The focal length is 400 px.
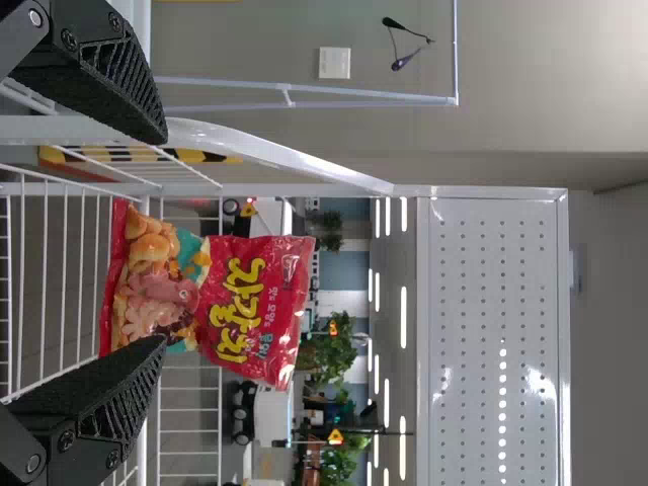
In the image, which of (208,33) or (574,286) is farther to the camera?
(574,286)

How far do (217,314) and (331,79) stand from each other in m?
1.325

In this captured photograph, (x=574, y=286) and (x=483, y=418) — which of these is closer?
(x=483, y=418)

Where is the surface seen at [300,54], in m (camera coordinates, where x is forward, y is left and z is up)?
(1.537, 0.089, 0.718)

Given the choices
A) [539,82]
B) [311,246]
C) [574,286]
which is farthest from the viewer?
[574,286]

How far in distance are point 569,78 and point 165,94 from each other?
5.108 ft

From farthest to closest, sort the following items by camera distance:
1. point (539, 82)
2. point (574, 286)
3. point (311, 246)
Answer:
point (574, 286) → point (539, 82) → point (311, 246)

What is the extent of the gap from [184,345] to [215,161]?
1236 millimetres

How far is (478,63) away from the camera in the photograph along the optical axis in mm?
1518

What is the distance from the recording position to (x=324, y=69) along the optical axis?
152.4cm

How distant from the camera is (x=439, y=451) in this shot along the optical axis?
0.487 meters

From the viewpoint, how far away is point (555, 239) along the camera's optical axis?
1.622ft

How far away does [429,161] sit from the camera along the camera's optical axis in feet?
5.360

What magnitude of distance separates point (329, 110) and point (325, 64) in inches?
7.22

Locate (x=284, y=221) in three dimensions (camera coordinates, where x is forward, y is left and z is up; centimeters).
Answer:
(403.4, 39.6, 18.0)

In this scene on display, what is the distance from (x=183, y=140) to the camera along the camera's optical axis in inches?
9.92

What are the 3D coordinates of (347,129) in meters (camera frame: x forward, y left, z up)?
(1.514, -0.093, 0.419)

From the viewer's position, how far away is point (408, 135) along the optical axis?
4.944 ft

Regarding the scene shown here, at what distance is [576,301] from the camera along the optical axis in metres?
2.363

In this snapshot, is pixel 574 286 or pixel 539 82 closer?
pixel 539 82

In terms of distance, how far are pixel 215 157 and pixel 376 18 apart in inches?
32.56

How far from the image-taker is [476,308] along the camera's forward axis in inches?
19.33

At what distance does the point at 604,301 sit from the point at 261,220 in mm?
2916
